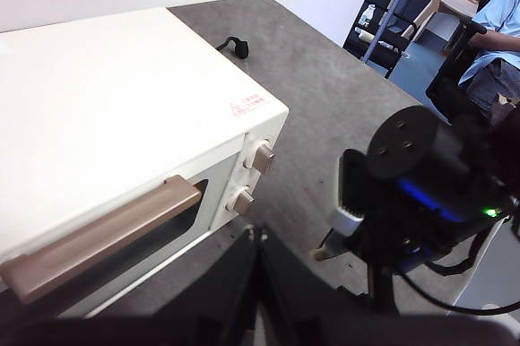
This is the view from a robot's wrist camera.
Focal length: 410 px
The maximum extent of the brown door handle is roughly 13.4 centimetres.
The brown door handle measures 2.5 centimetres across.
The brown door handle lies at roughly 23.5 centimetres from the camera.
